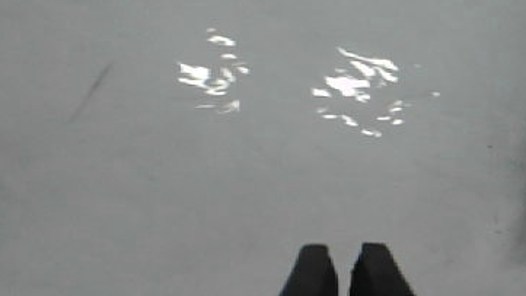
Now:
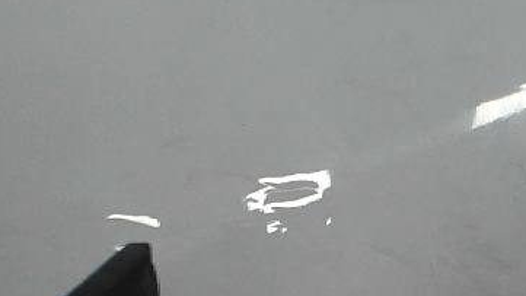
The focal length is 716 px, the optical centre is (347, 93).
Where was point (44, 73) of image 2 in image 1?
out of view
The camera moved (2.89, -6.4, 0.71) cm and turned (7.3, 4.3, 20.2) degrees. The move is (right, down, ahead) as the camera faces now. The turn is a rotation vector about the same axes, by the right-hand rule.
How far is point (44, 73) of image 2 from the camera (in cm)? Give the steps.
Match in image 1: out of view, so can't triangulate
Estimated depth ≈ 18.4 cm
